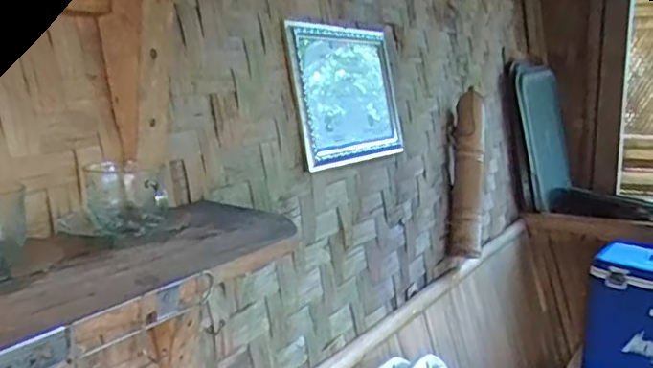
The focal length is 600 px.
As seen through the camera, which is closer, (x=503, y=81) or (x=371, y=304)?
(x=371, y=304)

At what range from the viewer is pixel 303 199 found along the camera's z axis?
1023 millimetres

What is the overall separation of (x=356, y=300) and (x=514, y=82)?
124.2cm

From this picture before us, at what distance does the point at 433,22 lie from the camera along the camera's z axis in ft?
5.208

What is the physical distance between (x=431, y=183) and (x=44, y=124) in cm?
96.4

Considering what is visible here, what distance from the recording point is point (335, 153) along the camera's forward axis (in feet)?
3.567

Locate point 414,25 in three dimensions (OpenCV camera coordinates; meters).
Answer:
(0.216, -0.391, 1.475)

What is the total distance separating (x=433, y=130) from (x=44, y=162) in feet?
3.369

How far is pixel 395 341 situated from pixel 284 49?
2.087 ft

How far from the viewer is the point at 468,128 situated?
5.263ft

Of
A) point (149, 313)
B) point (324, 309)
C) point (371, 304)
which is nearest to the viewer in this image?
point (149, 313)

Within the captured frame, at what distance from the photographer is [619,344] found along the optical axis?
5.054ft

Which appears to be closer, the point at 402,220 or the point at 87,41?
the point at 87,41

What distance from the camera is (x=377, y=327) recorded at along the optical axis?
1196mm

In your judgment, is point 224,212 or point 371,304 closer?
point 224,212

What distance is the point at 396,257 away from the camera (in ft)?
4.253

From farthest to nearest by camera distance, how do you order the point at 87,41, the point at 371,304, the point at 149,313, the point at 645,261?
the point at 645,261 > the point at 371,304 > the point at 87,41 > the point at 149,313

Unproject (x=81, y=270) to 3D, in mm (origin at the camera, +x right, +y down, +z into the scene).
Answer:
(-221, 78, 540)

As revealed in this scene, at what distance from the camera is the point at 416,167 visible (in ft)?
4.537

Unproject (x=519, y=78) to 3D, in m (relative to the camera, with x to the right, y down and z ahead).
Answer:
(0.686, -0.376, 2.129)

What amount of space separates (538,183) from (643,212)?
32.6cm

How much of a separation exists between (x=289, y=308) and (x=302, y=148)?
268mm

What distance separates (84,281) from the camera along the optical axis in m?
0.514
